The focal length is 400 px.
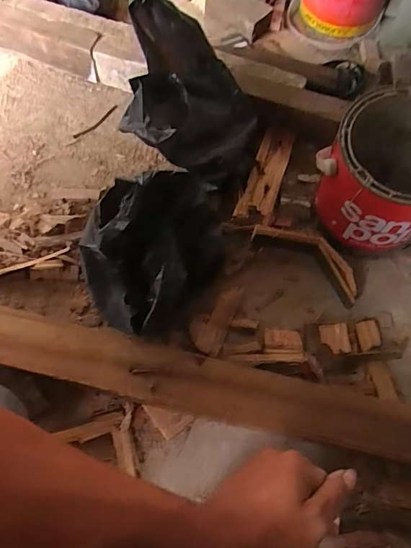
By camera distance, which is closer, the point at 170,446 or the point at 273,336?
the point at 170,446

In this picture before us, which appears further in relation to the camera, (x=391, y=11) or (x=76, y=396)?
(x=391, y=11)

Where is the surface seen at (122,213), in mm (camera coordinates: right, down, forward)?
(-84, -62, 408)

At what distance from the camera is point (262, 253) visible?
54.5cm

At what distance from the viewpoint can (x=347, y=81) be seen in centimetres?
65.4

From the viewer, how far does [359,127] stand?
0.497 m

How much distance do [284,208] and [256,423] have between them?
0.299 metres

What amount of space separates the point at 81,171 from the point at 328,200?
35.3 cm

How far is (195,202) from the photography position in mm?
442

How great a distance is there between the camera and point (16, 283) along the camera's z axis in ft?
1.700

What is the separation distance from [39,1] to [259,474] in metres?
0.746

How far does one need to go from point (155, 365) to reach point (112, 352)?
50 millimetres

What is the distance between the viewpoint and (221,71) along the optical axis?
19.86 inches

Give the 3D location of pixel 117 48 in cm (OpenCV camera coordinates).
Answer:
(-13.7, -34.9, 62.4)

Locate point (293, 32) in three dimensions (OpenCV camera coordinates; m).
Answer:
(0.159, -0.437, 0.731)

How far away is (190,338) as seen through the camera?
48.3 centimetres

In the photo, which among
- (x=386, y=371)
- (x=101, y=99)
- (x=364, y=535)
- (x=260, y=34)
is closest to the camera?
(x=364, y=535)

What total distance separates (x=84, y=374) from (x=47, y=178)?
308mm

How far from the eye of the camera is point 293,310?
519mm

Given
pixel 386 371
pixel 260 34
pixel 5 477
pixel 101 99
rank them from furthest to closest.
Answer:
pixel 260 34 → pixel 101 99 → pixel 386 371 → pixel 5 477

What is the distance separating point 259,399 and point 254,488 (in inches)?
5.59

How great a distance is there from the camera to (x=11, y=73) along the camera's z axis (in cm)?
67.6

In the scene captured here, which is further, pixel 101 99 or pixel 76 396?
pixel 101 99
